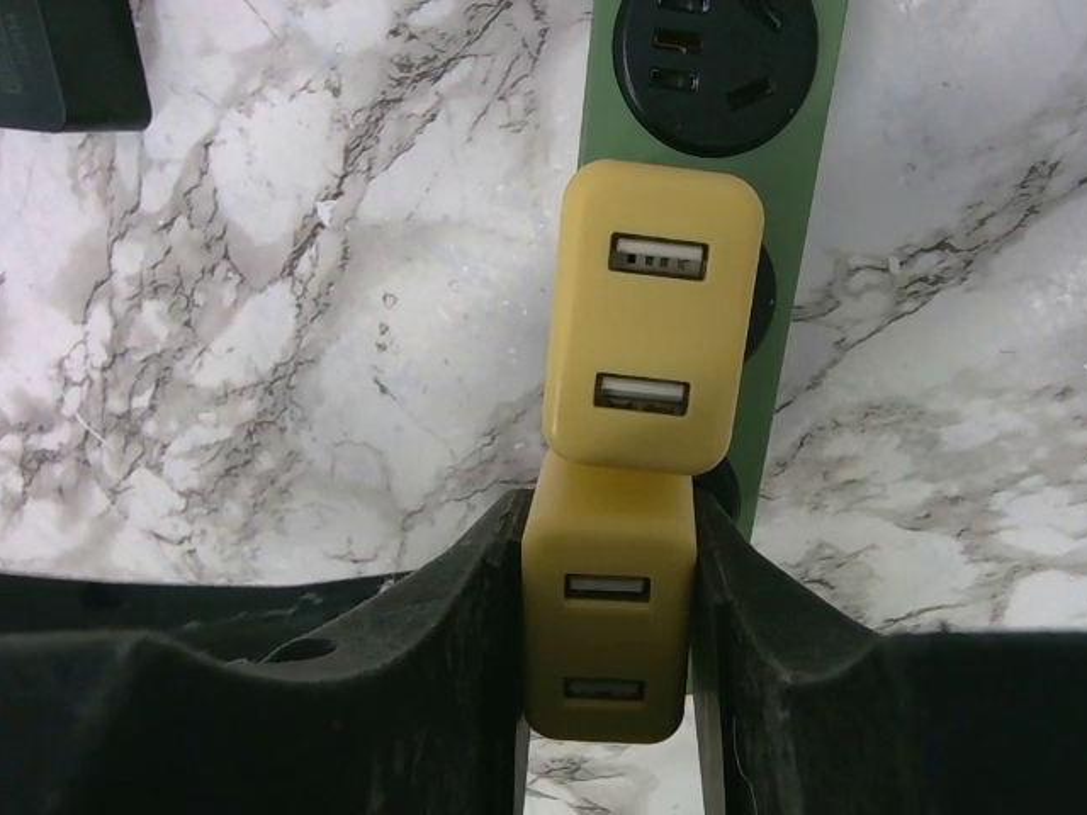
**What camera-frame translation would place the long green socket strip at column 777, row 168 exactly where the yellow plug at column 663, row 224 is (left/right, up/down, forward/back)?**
left by 0.021 m, down by 0.015 m, back by 0.021 m

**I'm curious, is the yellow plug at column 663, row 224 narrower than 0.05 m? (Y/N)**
Y

